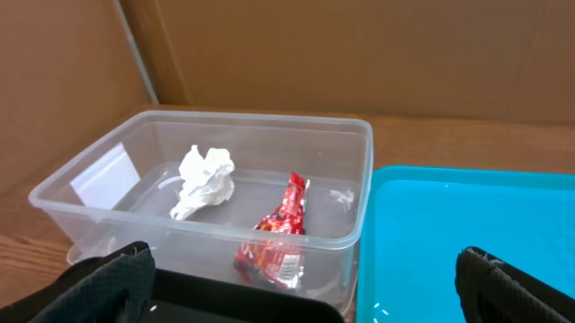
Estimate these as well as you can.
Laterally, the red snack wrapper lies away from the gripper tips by 3.0cm left.
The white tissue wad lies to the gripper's left.
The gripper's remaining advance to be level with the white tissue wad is 23.6cm.
